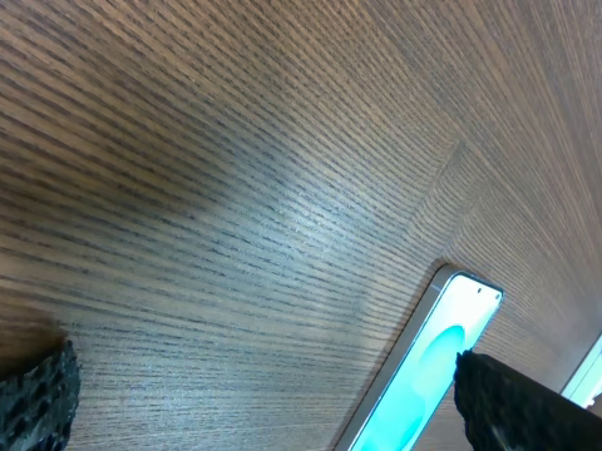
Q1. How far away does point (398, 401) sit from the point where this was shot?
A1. ~204 mm

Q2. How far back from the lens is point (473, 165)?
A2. ~174 mm

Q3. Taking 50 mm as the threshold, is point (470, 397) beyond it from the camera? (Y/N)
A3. Y

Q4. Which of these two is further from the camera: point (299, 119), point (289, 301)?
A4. point (289, 301)

